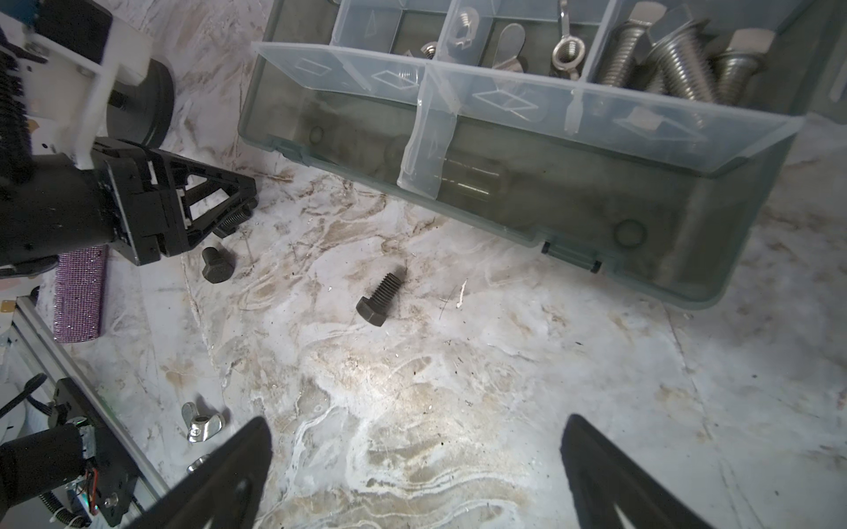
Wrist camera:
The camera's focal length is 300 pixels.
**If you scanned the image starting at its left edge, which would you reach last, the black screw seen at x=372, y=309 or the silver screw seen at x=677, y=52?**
The silver screw

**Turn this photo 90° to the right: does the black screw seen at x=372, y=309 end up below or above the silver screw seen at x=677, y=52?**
Above

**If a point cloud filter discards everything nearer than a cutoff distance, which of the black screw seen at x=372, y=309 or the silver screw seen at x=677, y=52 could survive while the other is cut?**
The black screw

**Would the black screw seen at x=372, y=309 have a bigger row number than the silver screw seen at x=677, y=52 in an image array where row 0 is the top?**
Yes

